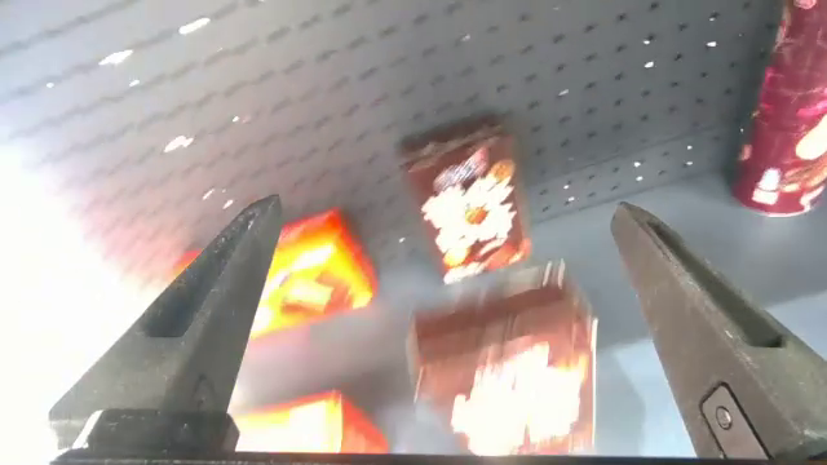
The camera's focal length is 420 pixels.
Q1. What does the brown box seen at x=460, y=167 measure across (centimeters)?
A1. 8.8 centimeters

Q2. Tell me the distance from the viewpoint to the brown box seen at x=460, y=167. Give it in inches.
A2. 13.9 inches

